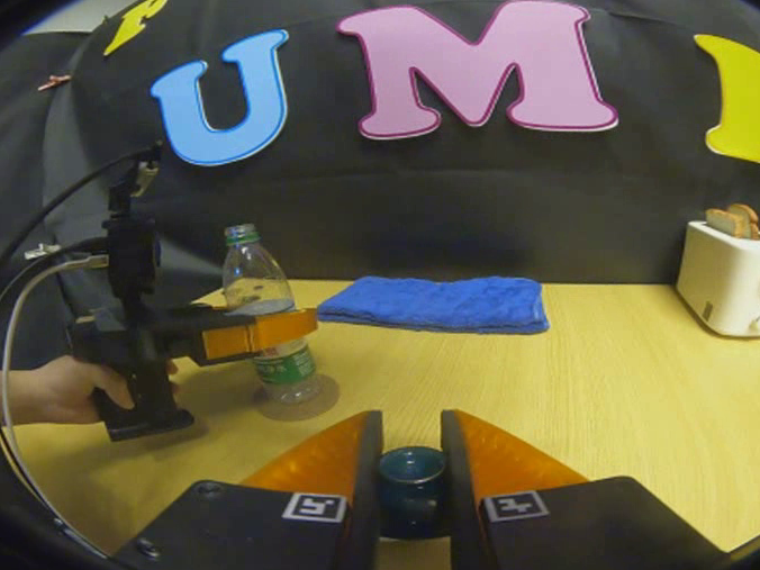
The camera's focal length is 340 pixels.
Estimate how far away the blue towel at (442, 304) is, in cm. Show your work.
Real span: about 35.3 cm
Edge pixels: (320, 304), (542, 304)
Apparent span = 542 - 320 = 222 px
Distance = focal length * real span / apparent span = 340 * 35.3 / 222 = 54.1 cm
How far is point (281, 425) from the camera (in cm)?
31.6
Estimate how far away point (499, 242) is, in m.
0.544
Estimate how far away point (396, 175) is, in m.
0.495
